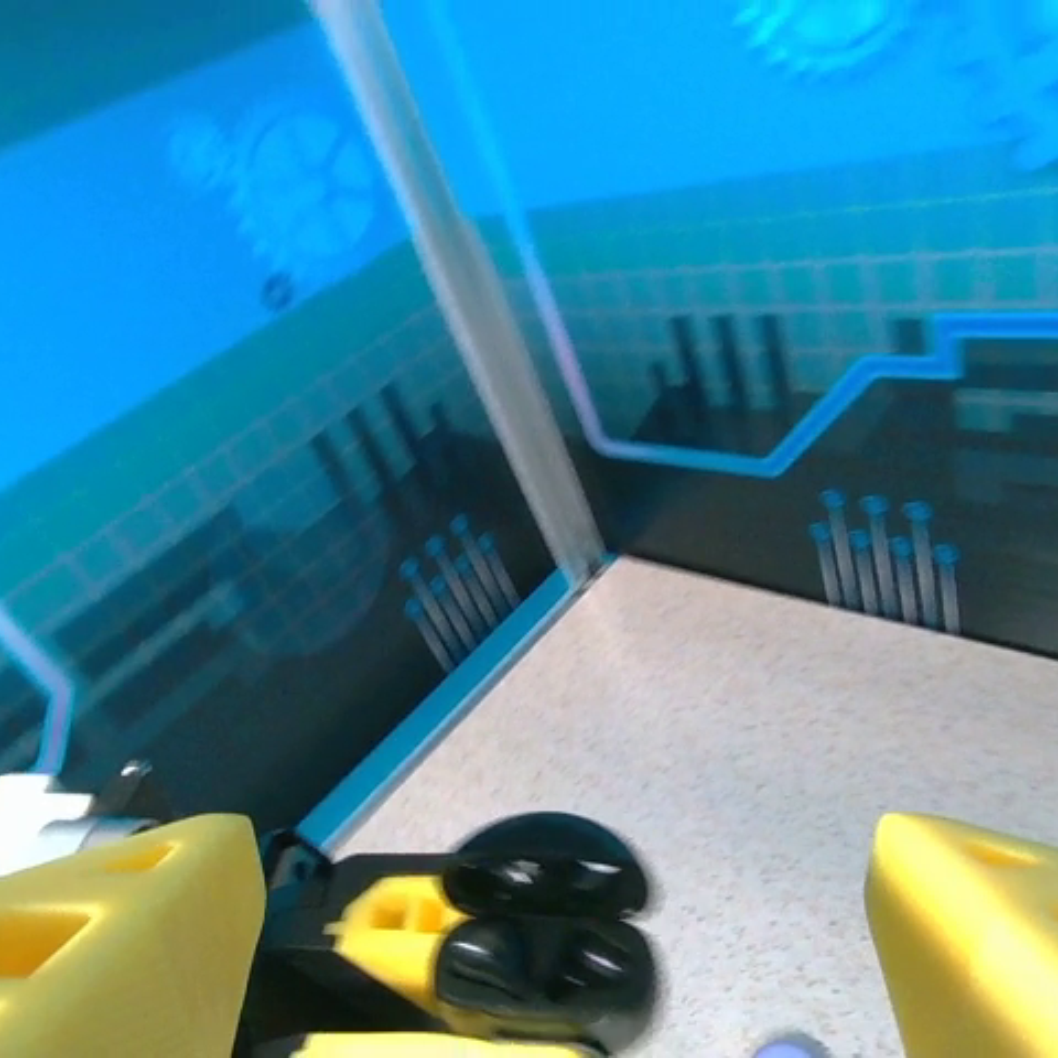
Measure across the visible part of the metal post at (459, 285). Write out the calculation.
Real span ~ 6.1 cm
Endpoints: (437, 295), (494, 271)
Span in the image = sqrt((494 - 437)**2 + (295 - 271)**2) = 62 px
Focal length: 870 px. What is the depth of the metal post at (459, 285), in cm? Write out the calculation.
Distance = focal length * real span / span in the image = 870 * 6.1 / 62 = 85.6 cm
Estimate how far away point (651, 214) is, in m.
0.686
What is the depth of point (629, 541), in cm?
97.9
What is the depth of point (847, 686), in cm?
73.1
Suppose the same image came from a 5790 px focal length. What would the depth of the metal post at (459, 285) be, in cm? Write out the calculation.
Distance = focal length * real span / span in the image = 5790 * 6.1 / 62 = 569.7 cm
